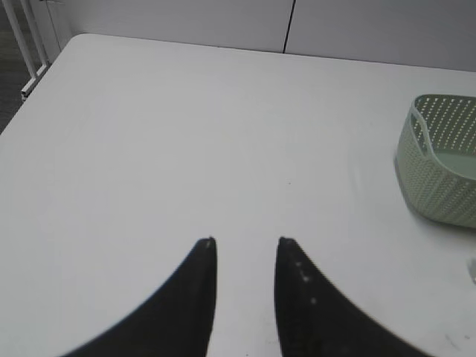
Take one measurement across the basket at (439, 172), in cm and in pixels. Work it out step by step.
Actual size ≈ 14.3 cm
Edge pixels: (435, 94), (435, 221)
Size in the image = 221 - 94 = 127 px
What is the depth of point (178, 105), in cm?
51.6
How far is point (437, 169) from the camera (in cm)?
33.6
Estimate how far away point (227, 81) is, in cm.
56.5
